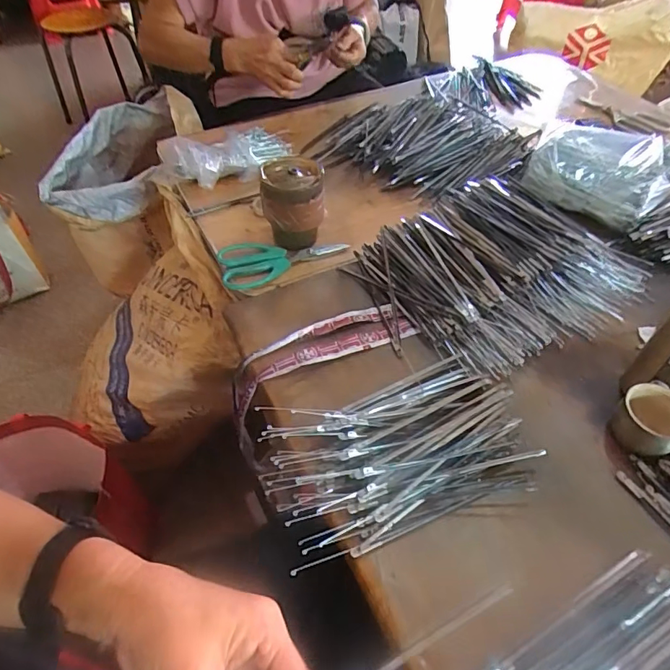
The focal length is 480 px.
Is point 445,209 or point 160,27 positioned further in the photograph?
point 160,27

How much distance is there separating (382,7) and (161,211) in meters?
1.645

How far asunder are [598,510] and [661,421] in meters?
0.119

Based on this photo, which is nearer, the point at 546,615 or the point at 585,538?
the point at 546,615

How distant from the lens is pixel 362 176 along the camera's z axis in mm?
825

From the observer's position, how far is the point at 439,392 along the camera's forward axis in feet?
1.690

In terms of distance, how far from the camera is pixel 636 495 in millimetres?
462

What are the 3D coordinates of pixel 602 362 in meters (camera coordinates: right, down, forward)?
(0.315, 0.033, 0.566)

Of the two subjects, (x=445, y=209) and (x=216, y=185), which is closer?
(x=445, y=209)

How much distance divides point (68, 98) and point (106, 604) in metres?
2.276

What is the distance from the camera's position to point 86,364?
40.63 inches

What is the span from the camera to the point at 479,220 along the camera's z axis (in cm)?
65.7

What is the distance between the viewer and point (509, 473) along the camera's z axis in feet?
1.541

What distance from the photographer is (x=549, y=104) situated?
40.65 inches

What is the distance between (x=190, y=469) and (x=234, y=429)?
0.144 metres

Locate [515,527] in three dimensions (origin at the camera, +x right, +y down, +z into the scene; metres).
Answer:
(0.167, 0.177, 0.444)

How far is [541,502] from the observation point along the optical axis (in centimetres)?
45.8

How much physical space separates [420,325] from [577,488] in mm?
242

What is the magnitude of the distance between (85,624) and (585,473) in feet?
1.460

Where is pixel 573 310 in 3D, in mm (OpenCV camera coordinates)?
(293, -31, 591)

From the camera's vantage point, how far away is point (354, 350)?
1.872 feet

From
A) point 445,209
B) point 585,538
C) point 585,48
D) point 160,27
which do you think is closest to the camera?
point 585,538

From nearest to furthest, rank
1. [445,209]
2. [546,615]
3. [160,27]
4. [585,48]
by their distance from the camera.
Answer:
1. [546,615]
2. [445,209]
3. [160,27]
4. [585,48]
